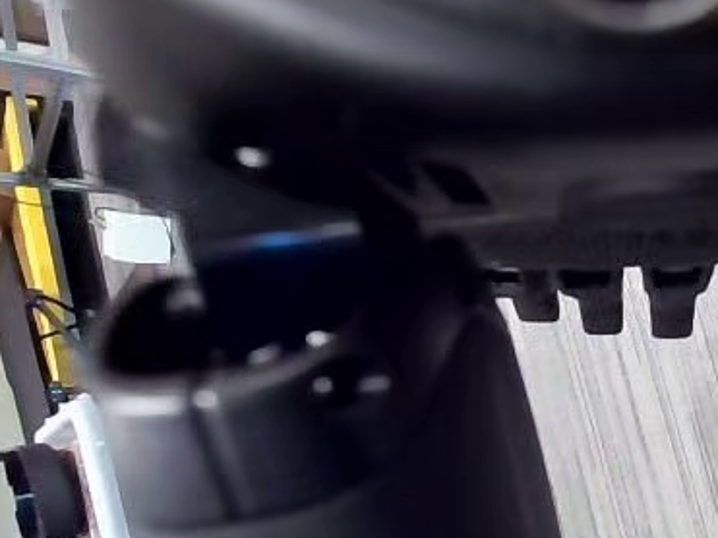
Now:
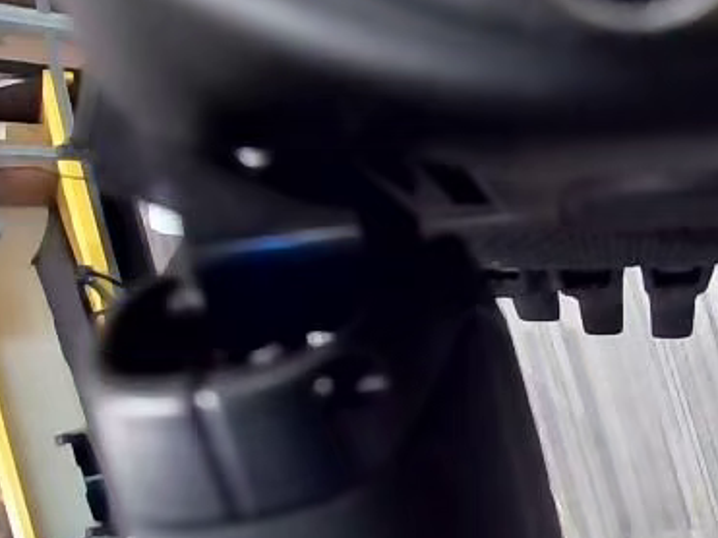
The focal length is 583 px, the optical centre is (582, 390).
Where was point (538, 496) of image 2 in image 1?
on the gripper
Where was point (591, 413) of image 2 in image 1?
hidden
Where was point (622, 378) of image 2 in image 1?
[539, 409]
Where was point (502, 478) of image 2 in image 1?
on the gripper
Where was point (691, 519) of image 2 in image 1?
out of view
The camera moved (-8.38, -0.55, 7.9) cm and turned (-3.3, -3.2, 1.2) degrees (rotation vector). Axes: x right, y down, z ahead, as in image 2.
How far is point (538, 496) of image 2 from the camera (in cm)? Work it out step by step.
Same point in image 1: it moves with the camera, so can't triangulate
Depth ≈ 7.1 cm
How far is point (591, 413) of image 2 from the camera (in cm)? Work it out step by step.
Same point in image 1: hidden, so can't triangulate
Depth ≈ 102.4 cm
